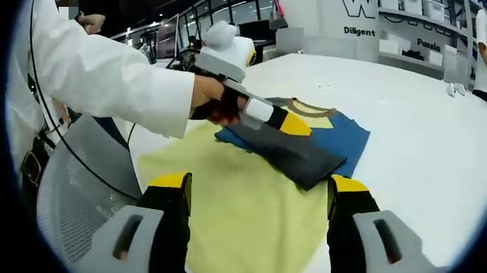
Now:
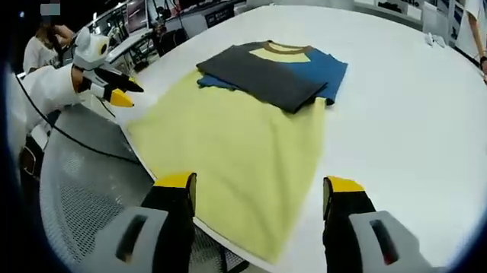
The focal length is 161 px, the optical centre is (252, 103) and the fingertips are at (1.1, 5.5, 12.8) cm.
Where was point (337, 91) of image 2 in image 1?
[355, 166]
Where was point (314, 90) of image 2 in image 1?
[332, 167]
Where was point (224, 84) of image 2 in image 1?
[241, 143]
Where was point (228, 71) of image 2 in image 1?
[247, 130]
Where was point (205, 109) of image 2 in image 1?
[218, 168]
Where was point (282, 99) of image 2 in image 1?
[298, 172]
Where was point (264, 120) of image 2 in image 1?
[275, 193]
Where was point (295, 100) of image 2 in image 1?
[311, 176]
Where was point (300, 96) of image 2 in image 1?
[317, 171]
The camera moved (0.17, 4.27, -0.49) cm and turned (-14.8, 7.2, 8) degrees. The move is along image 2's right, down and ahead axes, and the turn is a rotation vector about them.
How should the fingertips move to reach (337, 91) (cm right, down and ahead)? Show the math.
Match in image 1: (355, 166)
Lens distortion: too large to triangulate
Depth ≈ 24.5 cm
Right of the camera ≈ 14.2 cm
Down from the camera ≈ -2.1 cm
Offset = (right, down, depth) − fingertips = (14.2, -2.1, 24.5) − (1.1, 5.5, 12.8) = (13.1, -7.6, 11.7) cm
Would closing now pinch that exact spot? no
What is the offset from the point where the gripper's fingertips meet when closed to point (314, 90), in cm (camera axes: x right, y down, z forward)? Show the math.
Match in image 1: (332, 167)
Lens distortion: too large to triangulate
Depth ≈ 24.0 cm
Right of the camera ≈ 9.7 cm
Down from the camera ≈ -2.1 cm
Offset = (right, down, depth) − fingertips = (9.7, -2.1, 24.0) − (1.1, 5.5, 12.8) = (8.6, -7.6, 11.2) cm
Would closing now pinch that exact spot? no
